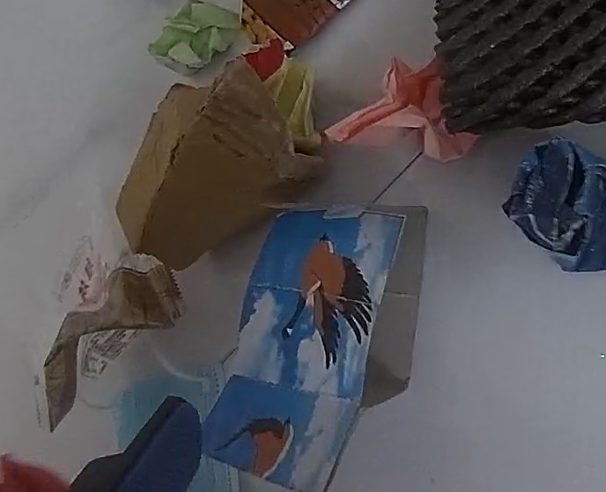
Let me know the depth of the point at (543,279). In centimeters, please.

15.5cm.

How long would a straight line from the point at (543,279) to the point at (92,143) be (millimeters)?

274mm.

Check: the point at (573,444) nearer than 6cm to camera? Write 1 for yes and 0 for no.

0

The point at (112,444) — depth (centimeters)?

26.3cm.

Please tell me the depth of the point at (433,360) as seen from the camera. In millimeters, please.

171mm.

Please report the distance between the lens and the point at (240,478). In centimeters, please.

21.0cm.

